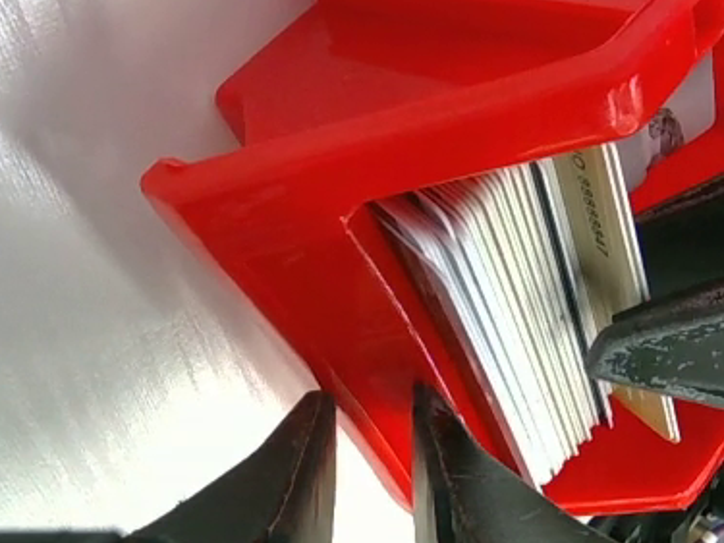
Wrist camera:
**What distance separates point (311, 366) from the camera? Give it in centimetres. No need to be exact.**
13cm.

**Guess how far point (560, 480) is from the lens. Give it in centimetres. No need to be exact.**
17cm.

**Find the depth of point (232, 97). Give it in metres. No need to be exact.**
0.13m.

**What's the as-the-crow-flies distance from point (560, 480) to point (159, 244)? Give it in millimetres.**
106mm.

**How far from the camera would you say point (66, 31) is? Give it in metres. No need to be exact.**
0.12m.

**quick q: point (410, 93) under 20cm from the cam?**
Yep.

